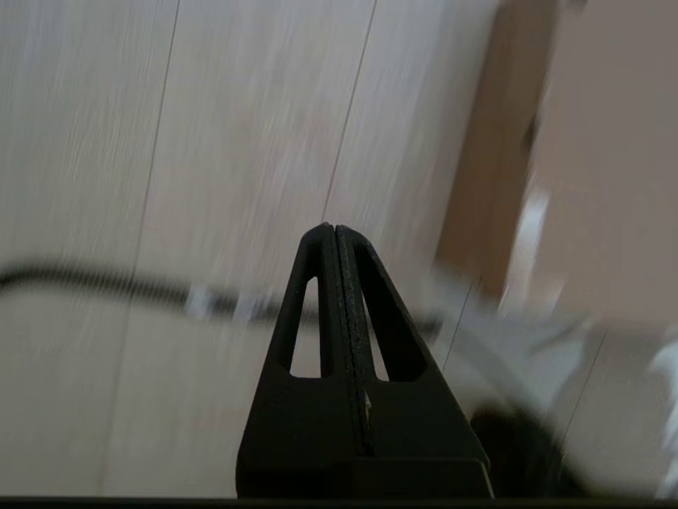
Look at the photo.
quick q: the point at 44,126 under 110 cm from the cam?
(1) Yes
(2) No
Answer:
1
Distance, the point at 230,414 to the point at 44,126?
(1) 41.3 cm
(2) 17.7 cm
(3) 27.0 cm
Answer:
1
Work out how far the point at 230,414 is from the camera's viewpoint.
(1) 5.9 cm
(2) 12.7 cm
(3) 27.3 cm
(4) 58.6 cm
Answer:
4
